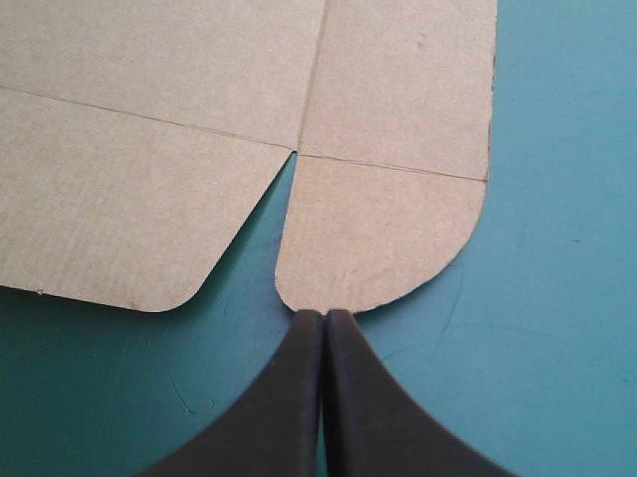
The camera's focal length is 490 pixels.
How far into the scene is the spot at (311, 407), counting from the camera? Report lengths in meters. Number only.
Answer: 0.078
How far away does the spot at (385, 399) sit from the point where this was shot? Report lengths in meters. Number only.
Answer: 0.079
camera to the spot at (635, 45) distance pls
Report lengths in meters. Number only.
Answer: 0.223
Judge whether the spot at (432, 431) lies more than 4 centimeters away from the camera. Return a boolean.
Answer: true
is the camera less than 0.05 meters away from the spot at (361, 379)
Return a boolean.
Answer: false
